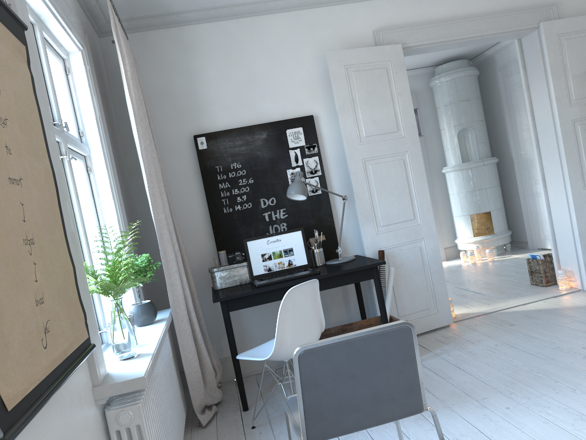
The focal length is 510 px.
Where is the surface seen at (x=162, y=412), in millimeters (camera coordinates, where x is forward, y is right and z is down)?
(2269, -585, 819)

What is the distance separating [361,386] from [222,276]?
2.04 metres

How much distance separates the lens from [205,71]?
3.92 meters

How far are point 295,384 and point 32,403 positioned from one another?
8.46 ft

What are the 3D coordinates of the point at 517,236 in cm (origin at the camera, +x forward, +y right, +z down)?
(739, 326, 11)

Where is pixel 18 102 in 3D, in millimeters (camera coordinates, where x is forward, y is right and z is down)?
(1488, -806, -372)

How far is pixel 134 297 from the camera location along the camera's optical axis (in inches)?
118

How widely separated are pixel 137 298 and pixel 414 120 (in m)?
2.56

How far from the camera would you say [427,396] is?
2.95 metres

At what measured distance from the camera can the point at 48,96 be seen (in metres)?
2.39

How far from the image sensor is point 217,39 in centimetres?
393

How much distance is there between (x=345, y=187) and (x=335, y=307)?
0.98 meters

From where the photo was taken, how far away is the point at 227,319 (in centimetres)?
324

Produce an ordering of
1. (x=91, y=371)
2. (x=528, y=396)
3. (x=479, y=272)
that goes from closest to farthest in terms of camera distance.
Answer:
(x=91, y=371) → (x=528, y=396) → (x=479, y=272)

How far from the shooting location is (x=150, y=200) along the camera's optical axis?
296 cm

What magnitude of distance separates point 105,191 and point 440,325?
110 inches

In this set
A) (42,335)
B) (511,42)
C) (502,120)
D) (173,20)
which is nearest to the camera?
(42,335)

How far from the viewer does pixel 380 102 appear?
4.03 meters

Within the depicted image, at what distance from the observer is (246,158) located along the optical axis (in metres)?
3.93

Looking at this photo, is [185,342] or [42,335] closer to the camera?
[42,335]

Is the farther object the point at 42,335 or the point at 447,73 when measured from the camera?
the point at 447,73

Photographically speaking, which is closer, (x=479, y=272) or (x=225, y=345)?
(x=225, y=345)

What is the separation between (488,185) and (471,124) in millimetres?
867
